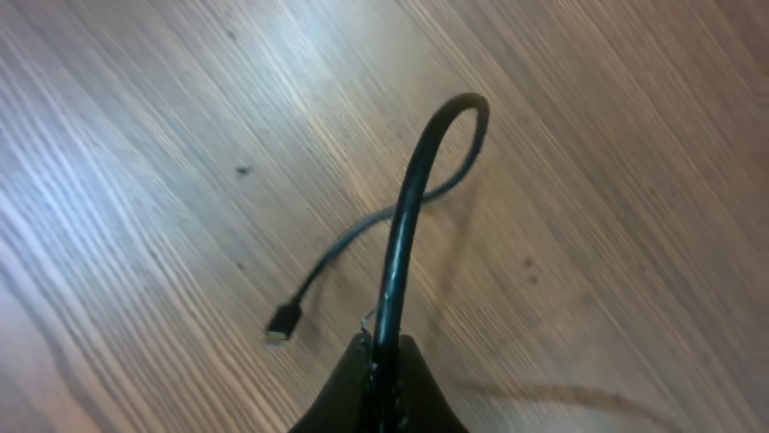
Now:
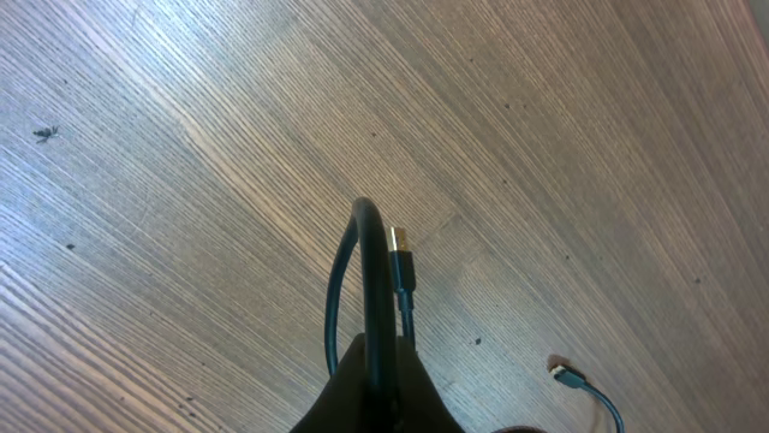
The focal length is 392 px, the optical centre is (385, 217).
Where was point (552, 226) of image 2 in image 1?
[692, 322]
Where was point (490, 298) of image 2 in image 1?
[614, 388]
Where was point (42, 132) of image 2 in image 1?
[241, 169]
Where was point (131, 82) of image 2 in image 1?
[316, 136]
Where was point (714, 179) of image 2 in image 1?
out of view
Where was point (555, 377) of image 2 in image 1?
out of view
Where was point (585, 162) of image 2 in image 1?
[739, 260]
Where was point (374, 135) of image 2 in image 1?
[516, 205]
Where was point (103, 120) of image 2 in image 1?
[288, 165]
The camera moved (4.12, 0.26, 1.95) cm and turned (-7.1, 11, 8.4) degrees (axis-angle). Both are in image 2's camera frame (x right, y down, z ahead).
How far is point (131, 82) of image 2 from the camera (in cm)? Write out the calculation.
Match in image 1: (316, 136)
Lens distortion: small
With the camera's turn undone = (316, 136) rotated by (7.1, -11, -8.4) degrees = (215, 95)
Disparity in x = 215 - 131 = 84 px
Pixels from centre = 215 - 385 = -170 px
Depth = (focal length * move right - pixels from centre * move ahead) / disparity = (392 * 4.12 - (-170) * 1.95) / 84 = (1615.04 - (-331.5)) / 84 = 1946.54 / 84 = 23.2 cm
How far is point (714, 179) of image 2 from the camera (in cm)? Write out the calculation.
Match in image 1: out of view, so can't triangulate
Depth ~ 33.2 cm
